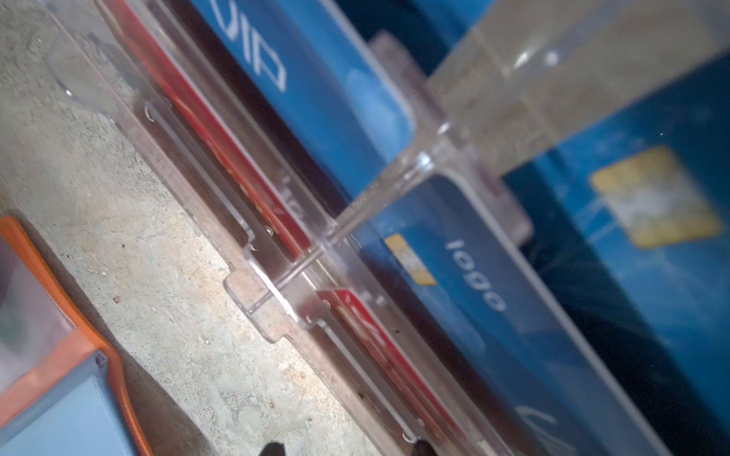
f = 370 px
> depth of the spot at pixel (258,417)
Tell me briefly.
Roughly 159 mm from the viewpoint.
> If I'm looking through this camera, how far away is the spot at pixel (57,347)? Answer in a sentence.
It's about 161 mm away.
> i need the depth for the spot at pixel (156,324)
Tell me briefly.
159 mm, roughly.
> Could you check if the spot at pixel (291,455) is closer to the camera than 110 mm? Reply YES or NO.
NO
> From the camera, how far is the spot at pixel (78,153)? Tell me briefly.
About 151 mm from the camera.
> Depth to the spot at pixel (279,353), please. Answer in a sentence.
The spot at pixel (279,353) sits about 153 mm away.
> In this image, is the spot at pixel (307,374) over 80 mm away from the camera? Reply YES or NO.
YES
